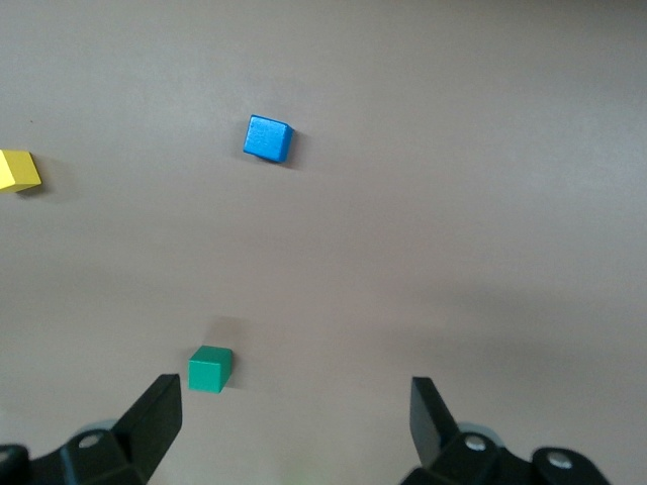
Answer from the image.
Verify: width of the green cube at column 210, row 369 > 4.6 cm? Answer in JSON.
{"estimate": true}
Tell me the distance between the blue block at column 268, row 137 and the yellow cube at column 20, row 170. [cm] No need to be exact. Answer in JSON.
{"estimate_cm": 37}
